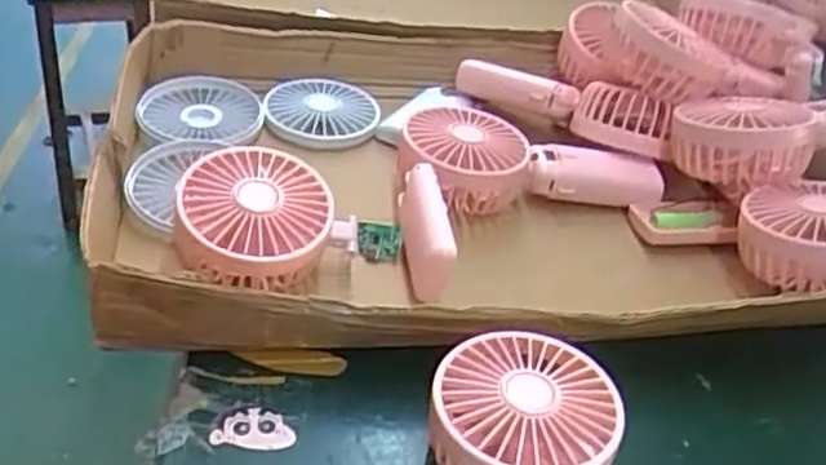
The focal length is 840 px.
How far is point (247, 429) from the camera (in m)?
0.412
